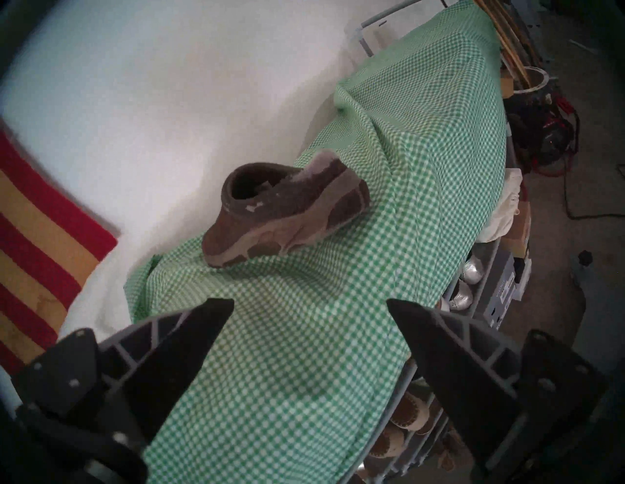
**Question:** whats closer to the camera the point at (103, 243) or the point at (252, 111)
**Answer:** The point at (103, 243) sits closer.

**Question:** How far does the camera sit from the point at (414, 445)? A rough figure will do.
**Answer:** I'd say 0.49 m.

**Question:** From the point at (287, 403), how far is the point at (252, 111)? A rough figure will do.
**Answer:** Estimated: 0.48 m.

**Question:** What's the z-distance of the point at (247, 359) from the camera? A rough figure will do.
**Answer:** About 0.17 m from the camera.

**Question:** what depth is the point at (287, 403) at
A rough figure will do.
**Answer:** It's about 0.14 m away.

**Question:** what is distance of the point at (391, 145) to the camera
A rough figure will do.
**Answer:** Its depth is about 0.23 m.

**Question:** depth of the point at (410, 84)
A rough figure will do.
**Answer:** Approximately 0.33 m.

